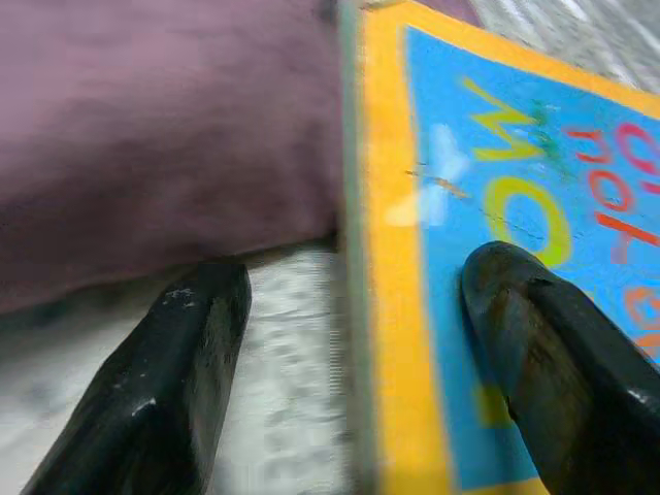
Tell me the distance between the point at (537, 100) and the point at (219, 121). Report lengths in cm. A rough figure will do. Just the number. 12
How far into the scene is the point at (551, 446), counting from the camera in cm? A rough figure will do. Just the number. 7
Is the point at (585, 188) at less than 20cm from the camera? Yes
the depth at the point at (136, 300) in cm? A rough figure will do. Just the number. 10
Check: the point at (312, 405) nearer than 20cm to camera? Yes
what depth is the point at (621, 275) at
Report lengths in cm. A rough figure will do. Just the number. 13
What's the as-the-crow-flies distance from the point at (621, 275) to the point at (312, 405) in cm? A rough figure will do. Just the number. 10
